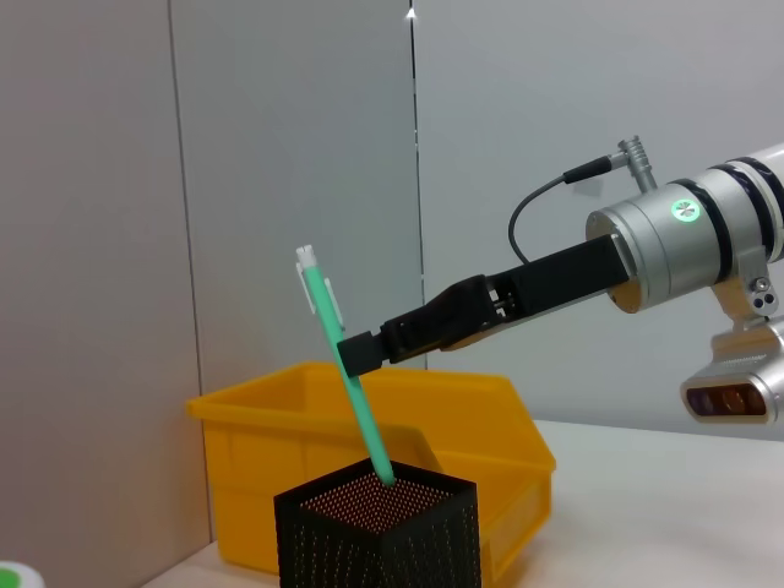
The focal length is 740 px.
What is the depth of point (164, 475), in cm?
53.3
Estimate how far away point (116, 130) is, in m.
0.50
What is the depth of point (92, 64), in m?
0.48
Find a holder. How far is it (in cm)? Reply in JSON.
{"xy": [381, 539], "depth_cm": 31.3}
